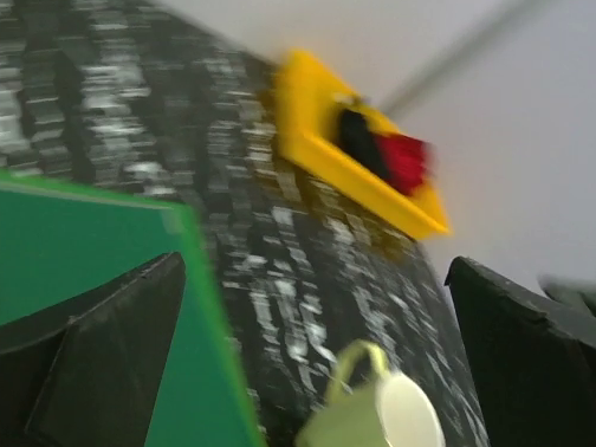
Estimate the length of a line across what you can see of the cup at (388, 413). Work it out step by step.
Physical span ≈ 10.6 cm
Edges: (315, 413), (435, 413)
Span in pixels = 435 − 315 = 120 px
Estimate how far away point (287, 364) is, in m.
0.464
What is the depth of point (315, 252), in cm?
61.1
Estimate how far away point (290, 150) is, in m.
0.681
